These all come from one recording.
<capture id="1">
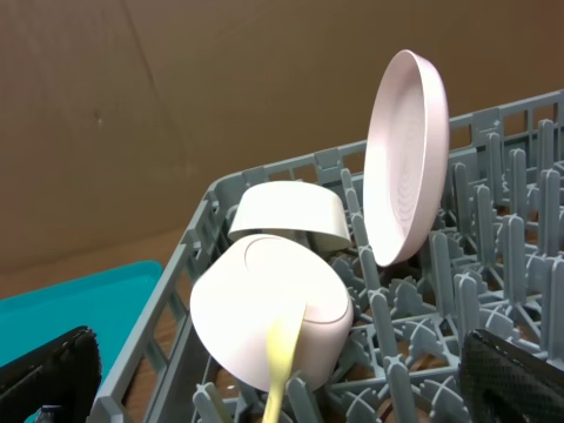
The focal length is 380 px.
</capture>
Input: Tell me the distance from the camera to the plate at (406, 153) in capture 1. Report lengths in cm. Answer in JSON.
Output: {"result_cm": 35.6}
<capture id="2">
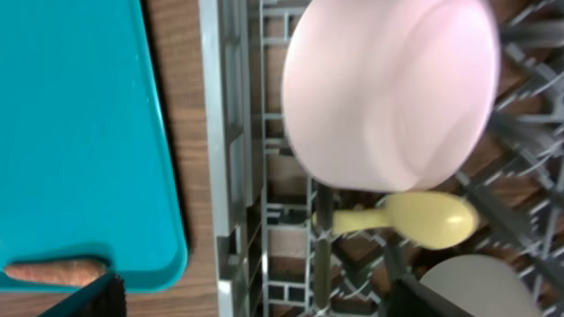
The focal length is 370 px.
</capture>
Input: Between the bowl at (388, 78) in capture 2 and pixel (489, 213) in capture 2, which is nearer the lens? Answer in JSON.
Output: {"result": "bowl at (388, 78) in capture 2"}
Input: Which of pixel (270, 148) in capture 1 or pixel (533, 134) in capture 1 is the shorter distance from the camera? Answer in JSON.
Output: {"result": "pixel (533, 134) in capture 1"}
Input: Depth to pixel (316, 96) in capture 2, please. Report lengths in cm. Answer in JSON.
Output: {"result_cm": 16.2}
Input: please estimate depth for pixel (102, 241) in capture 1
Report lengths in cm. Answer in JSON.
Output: {"result_cm": 67.3}
